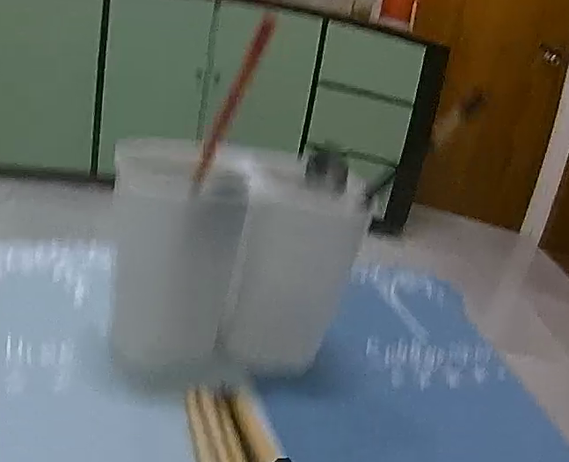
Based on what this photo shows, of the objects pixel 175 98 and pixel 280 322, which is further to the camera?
pixel 175 98

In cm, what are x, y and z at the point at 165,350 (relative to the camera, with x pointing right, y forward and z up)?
(-7.1, 31.2, -7.1)

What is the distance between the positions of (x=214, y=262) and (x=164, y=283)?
30 mm

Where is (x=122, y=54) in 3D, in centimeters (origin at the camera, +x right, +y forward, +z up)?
(-52.3, 175.7, 63.3)

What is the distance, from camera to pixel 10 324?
318 mm

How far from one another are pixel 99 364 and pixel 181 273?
0.275 ft

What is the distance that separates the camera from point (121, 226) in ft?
0.920

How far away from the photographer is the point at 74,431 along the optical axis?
254 mm

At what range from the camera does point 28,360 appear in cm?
29.4

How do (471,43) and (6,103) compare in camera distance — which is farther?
(471,43)

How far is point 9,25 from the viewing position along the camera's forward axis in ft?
5.409

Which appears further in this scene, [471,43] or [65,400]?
[471,43]

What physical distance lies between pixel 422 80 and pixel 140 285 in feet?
5.977

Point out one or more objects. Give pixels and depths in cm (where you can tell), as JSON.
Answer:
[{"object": "red-ended chopstick", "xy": [231, 105]}, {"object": "wooden door", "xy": [506, 13], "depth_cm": 236.4}]

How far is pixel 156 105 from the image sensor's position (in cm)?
184.7

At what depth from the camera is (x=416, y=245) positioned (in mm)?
2160

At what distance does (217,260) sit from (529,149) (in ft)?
9.117

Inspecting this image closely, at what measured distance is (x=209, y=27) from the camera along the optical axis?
1.754 meters
